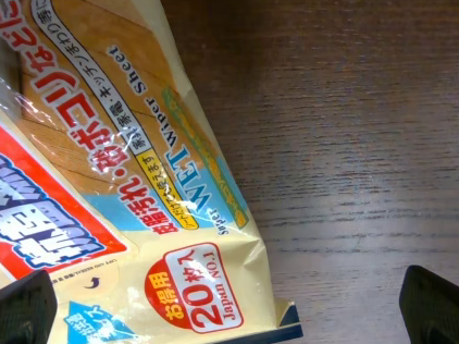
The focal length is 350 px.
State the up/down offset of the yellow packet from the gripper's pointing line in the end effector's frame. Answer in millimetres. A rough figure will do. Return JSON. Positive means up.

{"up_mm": 29}

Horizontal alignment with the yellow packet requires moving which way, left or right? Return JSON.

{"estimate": "left"}

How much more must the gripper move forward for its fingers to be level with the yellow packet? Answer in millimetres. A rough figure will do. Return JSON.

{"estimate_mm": 11}

